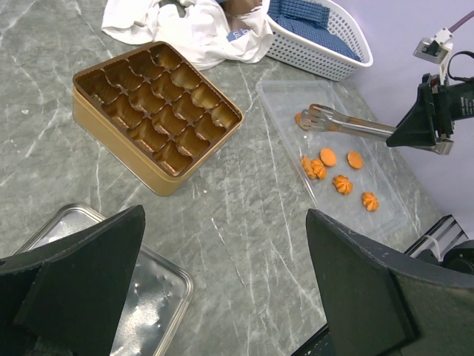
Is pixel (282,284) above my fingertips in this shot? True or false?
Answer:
False.
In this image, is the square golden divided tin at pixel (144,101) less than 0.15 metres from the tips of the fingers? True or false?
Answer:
False
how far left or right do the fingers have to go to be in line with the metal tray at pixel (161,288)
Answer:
0.084 metres to the left.
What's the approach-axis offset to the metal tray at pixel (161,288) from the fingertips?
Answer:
It's 0.039 metres.
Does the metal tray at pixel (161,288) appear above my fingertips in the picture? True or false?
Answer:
False.
